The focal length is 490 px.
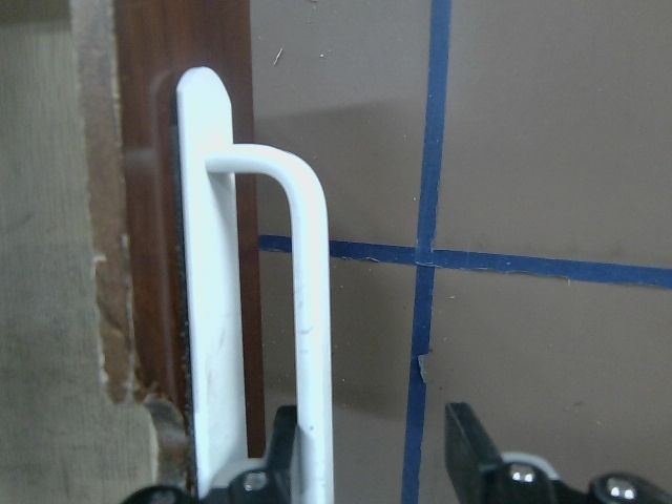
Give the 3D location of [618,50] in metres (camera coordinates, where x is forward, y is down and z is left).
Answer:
(0.227, -0.095, -0.132)

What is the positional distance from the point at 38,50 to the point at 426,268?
199 mm

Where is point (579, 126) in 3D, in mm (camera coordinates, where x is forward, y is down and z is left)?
(236, -62, -117)

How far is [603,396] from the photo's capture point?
0.244 metres

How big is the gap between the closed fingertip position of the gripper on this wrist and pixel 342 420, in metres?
0.139

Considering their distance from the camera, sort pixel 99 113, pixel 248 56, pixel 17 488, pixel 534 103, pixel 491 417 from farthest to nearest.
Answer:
pixel 491 417 > pixel 534 103 > pixel 17 488 > pixel 248 56 > pixel 99 113

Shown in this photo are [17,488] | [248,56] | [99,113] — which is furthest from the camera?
[17,488]

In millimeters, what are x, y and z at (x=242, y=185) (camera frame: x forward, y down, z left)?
(162, -23, 32)

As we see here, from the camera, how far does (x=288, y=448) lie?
0.127 m

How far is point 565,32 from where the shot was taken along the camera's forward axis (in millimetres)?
234

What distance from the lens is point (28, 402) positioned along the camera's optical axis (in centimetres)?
19.5

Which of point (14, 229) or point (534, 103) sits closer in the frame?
point (14, 229)

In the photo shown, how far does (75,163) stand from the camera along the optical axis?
17.7 cm

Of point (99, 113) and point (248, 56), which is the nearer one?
point (99, 113)

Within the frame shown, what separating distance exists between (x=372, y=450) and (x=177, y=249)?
209 mm

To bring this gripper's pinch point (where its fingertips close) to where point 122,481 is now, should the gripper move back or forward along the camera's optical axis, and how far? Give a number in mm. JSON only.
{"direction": "forward", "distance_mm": 29}

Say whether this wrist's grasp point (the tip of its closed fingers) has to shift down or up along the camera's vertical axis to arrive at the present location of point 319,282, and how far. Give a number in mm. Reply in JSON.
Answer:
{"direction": "up", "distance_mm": 50}

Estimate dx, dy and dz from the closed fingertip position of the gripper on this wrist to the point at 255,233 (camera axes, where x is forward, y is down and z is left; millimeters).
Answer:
(16, -65, 42)

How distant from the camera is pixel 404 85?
0.262 m

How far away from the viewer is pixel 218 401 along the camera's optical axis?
5.44 inches

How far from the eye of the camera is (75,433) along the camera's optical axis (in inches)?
7.57

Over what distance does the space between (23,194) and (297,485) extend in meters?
0.145

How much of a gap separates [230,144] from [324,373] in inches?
2.76

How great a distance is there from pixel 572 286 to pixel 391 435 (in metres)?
0.131

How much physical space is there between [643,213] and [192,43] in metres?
0.212

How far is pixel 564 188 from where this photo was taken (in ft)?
0.790

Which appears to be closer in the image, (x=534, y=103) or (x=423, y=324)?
(x=534, y=103)
